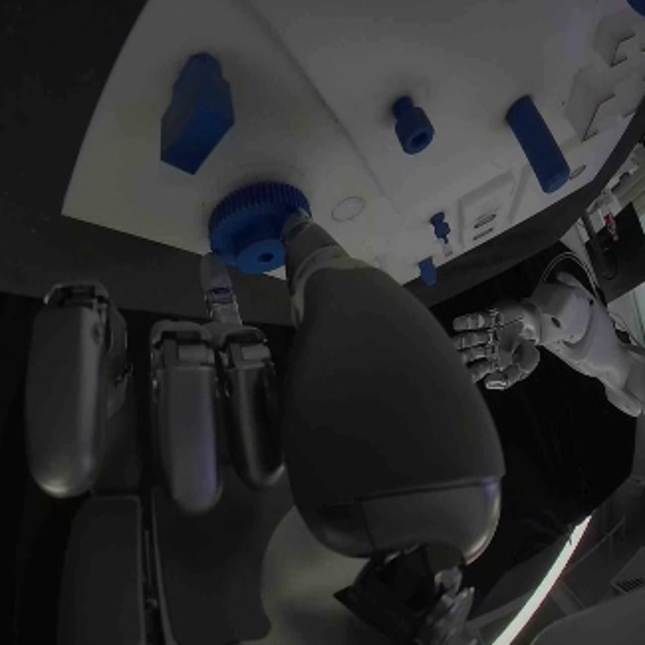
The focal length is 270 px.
Distance of the point at [507, 139] from camera < 20 cm? (yes/no)
Answer: yes
How far away from the viewer does the point at [397, 268] sit? Answer in centimetres.
Answer: about 31.5 cm
Where along the depth axis is the point at [201, 46], counting from the camera? Answer in centimetres.
Answer: about 5.6 cm
How far does the camera sit from the point at [362, 86]? Answer in centimetres.
Answer: about 7.4 cm
how far away is the point at [201, 247] from the camera in this shot
Answer in centimetres.
Answer: about 14.8 cm
Along the viewing direction, how far away is the point at [338, 62]? Answer in centimetres.
Answer: about 6.4 cm
Give me the range from the camera to the point at [457, 68]. Answer in centimetres.
Answer: about 7.3 cm
